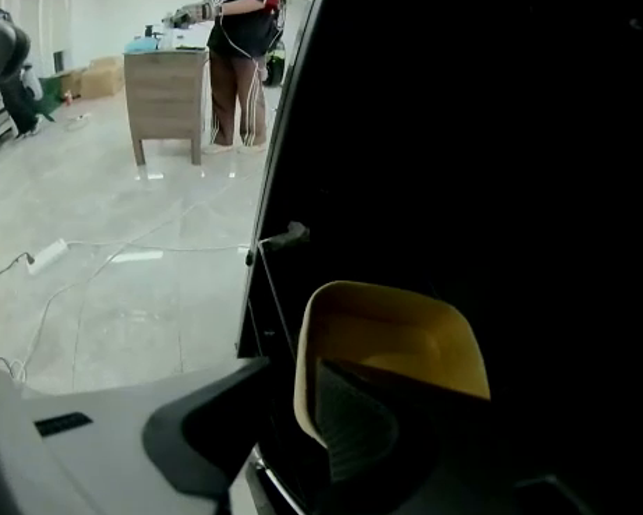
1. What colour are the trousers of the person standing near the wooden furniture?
The trousers are brown with white stripes down the sides.
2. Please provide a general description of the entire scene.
The photo shows an indoor room with a glossy, pale tiled floor, on which cables are lying, and a person standing beside a piece of wooden furniture in the background. A very dark surface fills much of the right side, with an open, rounded container resting against it. Parts of a gripper are visible in the foreground.
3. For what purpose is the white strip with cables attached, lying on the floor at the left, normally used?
It appears to be a power strip, which is normally used to supply electricity to several devices from one outlet.
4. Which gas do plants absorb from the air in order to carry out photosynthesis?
Plants absorb carbon dioxide for photosynthesis.
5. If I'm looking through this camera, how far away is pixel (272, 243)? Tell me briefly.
Close to 220 mm.
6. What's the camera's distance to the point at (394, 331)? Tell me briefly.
171 mm.
